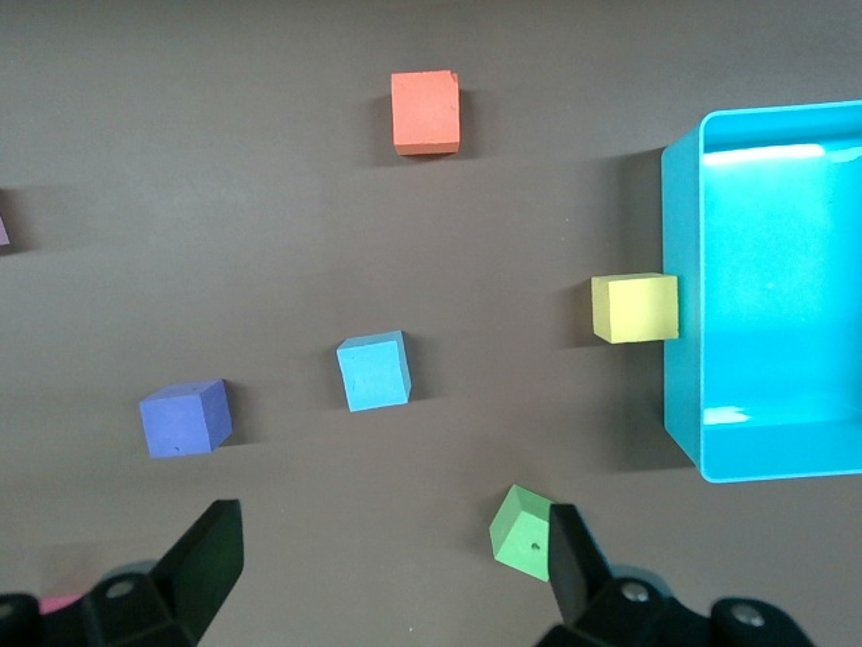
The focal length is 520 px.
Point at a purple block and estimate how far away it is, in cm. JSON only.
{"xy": [186, 417], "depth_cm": 50.7}
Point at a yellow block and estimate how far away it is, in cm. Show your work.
Position in the image: (636, 306)
Opposite edges: (593, 310), (678, 306)
Size in pixels = sqrt((678 - 593)**2 + (310 - 306)**2) = 85 px
True size ~ 7.8 cm
Distance = focal length * true size / size in pixels = 520 * 7.8 / 85 = 47.7 cm
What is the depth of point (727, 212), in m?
0.525
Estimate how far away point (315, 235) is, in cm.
53.5
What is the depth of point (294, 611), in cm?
60.5
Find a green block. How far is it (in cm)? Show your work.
Position in the image: (521, 522)
Opposite edges: (518, 569), (522, 488)
Size in pixels = sqrt((522 - 518)**2 + (569 - 488)**2) = 81 px
True size ~ 8.1 cm
Distance = focal length * true size / size in pixels = 520 * 8.1 / 81 = 52.0 cm
